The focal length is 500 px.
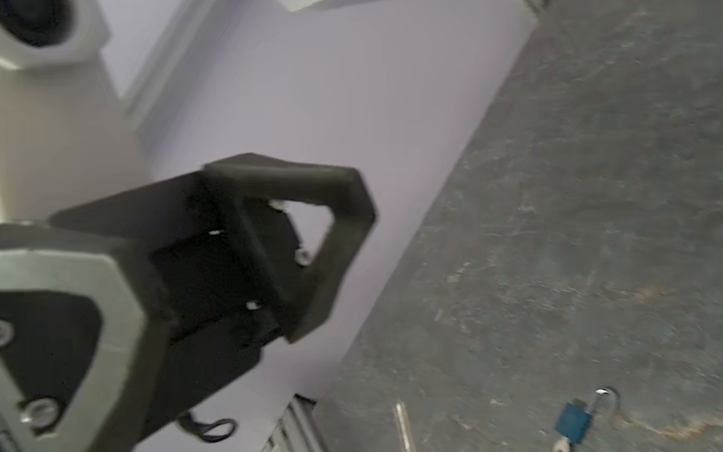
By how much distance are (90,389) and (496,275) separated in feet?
1.603

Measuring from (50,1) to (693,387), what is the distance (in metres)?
0.393

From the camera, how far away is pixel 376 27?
2.508 feet

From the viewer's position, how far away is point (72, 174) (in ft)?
0.606

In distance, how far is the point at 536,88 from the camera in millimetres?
689

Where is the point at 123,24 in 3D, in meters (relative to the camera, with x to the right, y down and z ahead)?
(-0.268, -0.214, 0.669)

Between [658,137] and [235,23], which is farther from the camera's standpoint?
[235,23]

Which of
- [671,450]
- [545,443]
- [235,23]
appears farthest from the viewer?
[235,23]

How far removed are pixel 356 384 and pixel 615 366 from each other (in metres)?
0.395

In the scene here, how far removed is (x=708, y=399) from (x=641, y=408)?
0.161 feet

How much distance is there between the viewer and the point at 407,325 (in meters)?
0.658

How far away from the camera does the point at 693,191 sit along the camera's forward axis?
0.398 metres

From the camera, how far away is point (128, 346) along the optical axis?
0.109m

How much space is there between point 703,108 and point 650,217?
0.108m

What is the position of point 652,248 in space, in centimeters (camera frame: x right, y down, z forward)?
(25.2, 1.7, 40.3)

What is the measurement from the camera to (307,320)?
0.180 metres

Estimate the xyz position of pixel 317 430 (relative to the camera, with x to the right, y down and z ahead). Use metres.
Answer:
(-0.059, 0.277, 0.716)

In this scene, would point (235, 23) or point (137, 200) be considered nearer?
point (137, 200)

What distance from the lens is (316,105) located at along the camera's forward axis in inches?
29.39

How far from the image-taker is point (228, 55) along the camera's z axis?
2.318 ft

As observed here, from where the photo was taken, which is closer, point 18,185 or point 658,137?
point 18,185

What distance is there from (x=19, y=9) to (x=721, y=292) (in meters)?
0.411

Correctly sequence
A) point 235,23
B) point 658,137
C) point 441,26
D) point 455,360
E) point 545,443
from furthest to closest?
point 441,26 → point 235,23 → point 455,360 → point 658,137 → point 545,443
